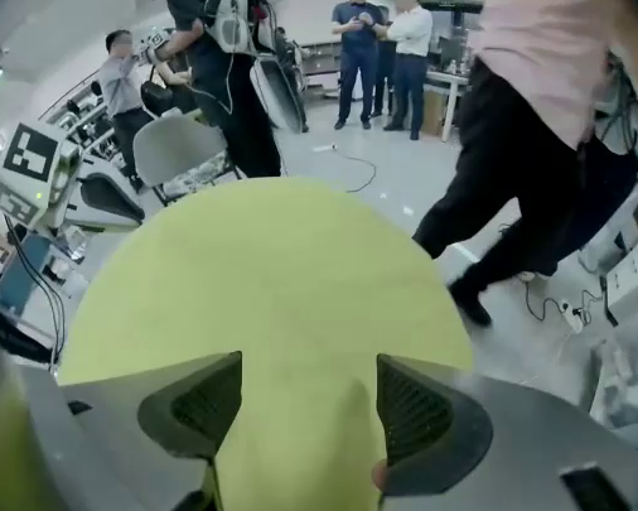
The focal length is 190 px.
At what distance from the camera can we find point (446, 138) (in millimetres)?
1782

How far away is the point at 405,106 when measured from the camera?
1806 mm

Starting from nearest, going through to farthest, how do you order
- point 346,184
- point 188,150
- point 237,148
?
point 188,150 → point 237,148 → point 346,184

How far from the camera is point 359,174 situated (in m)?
1.460

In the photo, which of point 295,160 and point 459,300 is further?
point 295,160

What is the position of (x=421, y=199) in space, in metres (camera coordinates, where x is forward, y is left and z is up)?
(1.218, -0.713, 0.388)

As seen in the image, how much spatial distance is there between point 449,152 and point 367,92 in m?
1.210

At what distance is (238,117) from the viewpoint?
0.774 m

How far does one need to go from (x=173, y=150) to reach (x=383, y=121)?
8.615ft

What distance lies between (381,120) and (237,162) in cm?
234.0

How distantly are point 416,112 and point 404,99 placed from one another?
236 mm

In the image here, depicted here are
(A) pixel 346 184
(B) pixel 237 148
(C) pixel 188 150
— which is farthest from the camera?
(A) pixel 346 184

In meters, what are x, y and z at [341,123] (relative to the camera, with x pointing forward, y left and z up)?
(2.212, -0.300, 1.730)

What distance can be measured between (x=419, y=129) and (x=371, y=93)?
0.739 meters

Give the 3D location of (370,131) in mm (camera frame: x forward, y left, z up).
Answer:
(2038, -619, 1482)

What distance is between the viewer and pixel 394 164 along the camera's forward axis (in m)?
1.531

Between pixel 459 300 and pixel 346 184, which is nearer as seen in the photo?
pixel 459 300

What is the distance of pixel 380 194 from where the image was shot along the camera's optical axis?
1.283 meters

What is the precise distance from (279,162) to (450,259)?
121.2 centimetres

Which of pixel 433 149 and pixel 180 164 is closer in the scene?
pixel 180 164

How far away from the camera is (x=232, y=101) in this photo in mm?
693

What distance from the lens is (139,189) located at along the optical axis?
1901 millimetres

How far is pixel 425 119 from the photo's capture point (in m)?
1.817
